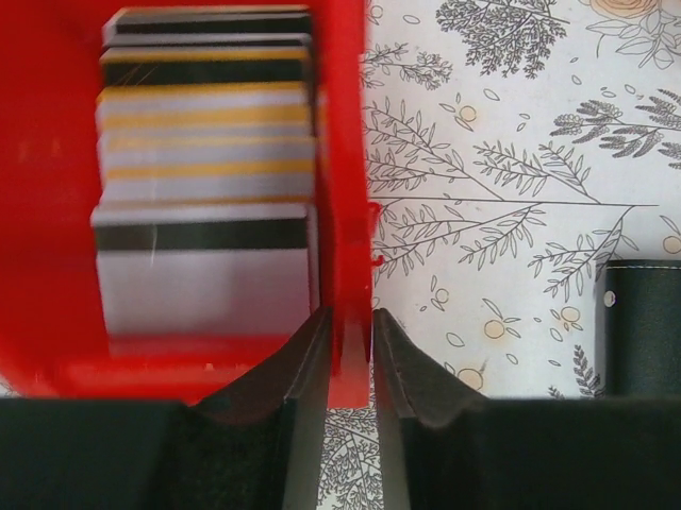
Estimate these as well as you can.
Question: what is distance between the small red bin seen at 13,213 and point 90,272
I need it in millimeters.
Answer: Close to 36 mm.

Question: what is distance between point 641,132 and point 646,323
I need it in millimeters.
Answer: Close to 88 mm.

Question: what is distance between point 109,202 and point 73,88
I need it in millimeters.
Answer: Close to 42 mm.

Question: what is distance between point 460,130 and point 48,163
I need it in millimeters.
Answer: Close to 161 mm.

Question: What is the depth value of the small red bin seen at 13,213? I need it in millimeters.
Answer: The small red bin seen at 13,213 sits about 145 mm away.

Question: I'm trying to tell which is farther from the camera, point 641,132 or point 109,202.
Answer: Point 641,132 lies farther out.

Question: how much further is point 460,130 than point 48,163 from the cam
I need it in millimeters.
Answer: That's about 45 mm.

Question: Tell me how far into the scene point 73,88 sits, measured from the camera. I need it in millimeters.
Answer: It's about 169 mm away.

